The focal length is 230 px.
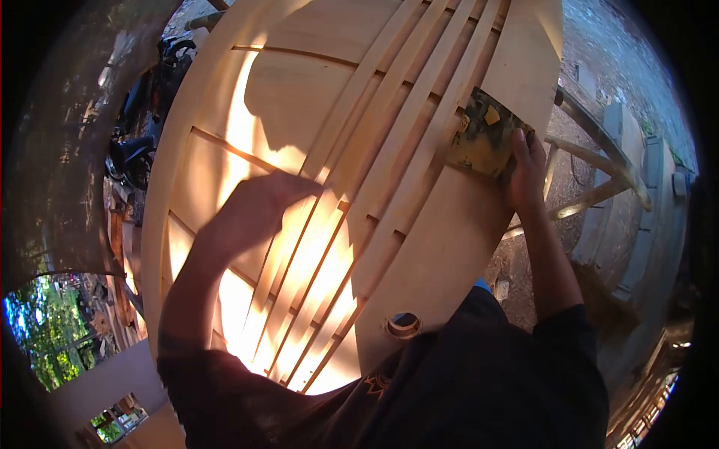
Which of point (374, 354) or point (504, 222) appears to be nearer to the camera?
point (504, 222)

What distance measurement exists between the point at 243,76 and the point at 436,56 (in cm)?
37.0

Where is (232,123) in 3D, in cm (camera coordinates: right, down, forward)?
(-23.8, -21.7, 37.1)

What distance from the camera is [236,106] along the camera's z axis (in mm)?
364

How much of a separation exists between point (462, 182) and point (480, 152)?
0.051m

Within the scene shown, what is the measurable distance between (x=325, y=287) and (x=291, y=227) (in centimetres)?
11.4

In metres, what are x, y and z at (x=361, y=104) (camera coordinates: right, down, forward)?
(0.012, -0.198, 0.315)

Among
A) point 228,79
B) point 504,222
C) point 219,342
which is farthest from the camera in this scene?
point 219,342

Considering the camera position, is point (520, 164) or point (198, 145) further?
point (198, 145)

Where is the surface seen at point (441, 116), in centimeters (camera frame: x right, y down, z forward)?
(12.9, -17.2, 29.1)

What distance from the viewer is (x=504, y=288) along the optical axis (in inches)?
43.76

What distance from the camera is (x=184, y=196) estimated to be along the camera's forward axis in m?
0.424

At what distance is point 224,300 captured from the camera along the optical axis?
438 mm

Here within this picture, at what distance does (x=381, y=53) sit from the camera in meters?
0.289

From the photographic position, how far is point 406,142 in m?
0.314

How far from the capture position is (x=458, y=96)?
278mm

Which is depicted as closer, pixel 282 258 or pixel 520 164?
pixel 520 164

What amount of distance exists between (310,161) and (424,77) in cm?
22.7

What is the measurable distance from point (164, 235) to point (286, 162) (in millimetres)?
423

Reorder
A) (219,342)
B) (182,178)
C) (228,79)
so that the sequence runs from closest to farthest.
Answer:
(228,79), (182,178), (219,342)

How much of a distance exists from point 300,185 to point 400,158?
15.8cm

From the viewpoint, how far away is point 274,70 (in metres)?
0.340

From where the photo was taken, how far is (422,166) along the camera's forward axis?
0.312m
